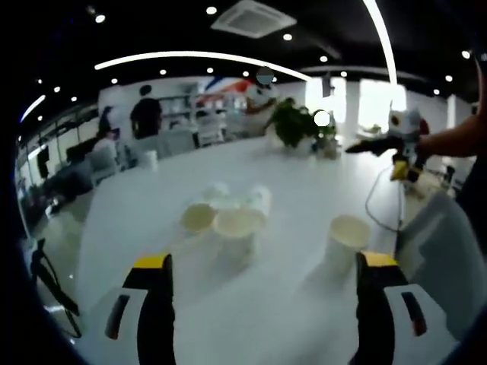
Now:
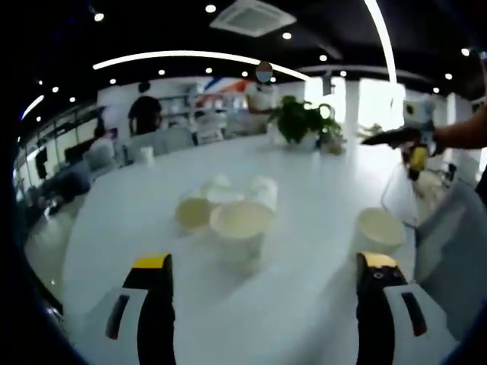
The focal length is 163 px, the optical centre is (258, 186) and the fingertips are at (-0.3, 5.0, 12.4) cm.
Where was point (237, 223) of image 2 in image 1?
[234, 226]
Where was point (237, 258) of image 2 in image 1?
[235, 253]
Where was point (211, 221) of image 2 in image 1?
[214, 224]
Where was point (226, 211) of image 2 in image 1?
[225, 216]
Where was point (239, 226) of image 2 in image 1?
[236, 229]
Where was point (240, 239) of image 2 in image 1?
[238, 238]
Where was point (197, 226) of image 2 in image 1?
[201, 227]
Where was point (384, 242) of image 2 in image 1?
[352, 245]
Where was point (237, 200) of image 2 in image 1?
[234, 208]
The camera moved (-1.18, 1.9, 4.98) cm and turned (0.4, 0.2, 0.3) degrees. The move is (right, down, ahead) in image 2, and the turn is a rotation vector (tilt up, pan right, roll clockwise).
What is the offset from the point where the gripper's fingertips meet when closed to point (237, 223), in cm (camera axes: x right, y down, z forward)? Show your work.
Same point in image 1: (234, 226)
Lens distortion: small
With the camera's turn undone = (234, 226) rotated by (-0.4, -0.2, -0.3) degrees = (234, 227)
Disparity in y = 227 - 223 = 4 px, too small to triangulate
Depth by eye: about 19.8 cm
Right of the camera = (x - centre x) * depth / focal length = (237 - 258) * 19.8 / 163 = -2.6 cm
Down from the camera = (y - centre y) * depth / focal length = (223 - 186) * 19.8 / 163 = 4.5 cm
From the fingertips = (right, down, depth) - fingertips = (-2.6, 4.5, 19.8) - (-0.3, 5.0, 12.4) = (-2.3, -0.5, 7.4) cm
Between the fingers? no
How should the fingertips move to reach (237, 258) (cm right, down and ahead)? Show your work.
Same point in image 1: (235, 253)
Lens distortion: small
With the camera's turn undone = (235, 253) rotated by (-0.4, -0.2, -0.3) degrees = (235, 254)
Disparity in y = 254 - 258 = -4 px, too small to triangulate
Depth by eye: about 19.2 cm
Right of the camera: about -2.7 cm
Down from the camera: about 9.1 cm
From the fingertips = (right, down, depth) - fingertips = (-2.7, 9.1, 19.2) - (-0.3, 5.0, 12.4) = (-2.4, 4.1, 6.8) cm
Between the fingers? no
